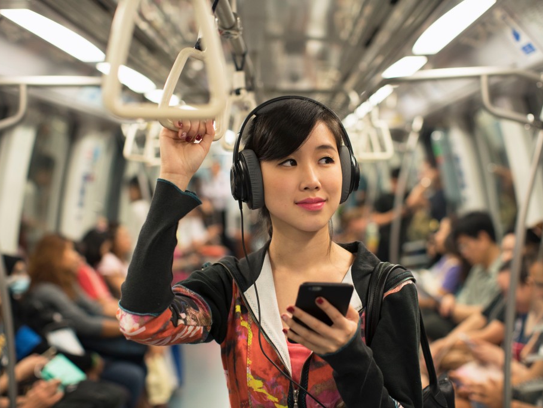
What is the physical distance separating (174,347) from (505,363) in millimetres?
3314

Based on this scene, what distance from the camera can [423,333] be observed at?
54.5 inches

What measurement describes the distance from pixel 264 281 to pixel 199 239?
6.62m

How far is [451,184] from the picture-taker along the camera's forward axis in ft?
19.6

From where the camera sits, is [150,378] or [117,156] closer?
[150,378]

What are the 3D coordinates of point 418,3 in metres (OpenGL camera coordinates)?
(0.85, 1.16, -3.02)

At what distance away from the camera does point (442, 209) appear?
6.18 m

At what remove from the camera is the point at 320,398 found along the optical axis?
1.31 meters

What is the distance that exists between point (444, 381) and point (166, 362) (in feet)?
12.6

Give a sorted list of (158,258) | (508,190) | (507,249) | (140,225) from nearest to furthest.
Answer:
(158,258) < (507,249) < (508,190) < (140,225)

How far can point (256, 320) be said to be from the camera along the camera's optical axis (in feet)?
4.51

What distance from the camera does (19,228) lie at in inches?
194

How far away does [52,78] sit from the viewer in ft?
9.47

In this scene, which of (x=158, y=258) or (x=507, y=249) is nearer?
(x=158, y=258)

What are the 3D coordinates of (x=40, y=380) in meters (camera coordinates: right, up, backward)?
(-1.43, -1.09, -3.26)

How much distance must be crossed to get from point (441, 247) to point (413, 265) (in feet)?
4.31

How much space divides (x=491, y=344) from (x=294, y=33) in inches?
132

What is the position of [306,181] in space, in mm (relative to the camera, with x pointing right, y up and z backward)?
(87, 56, -1314)

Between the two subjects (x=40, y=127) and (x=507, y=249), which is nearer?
(x=507, y=249)

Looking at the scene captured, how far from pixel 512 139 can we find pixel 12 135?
177 inches

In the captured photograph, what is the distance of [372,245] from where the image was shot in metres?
8.11

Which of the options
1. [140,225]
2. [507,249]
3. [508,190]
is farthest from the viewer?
[140,225]

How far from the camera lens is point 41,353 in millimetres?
3438
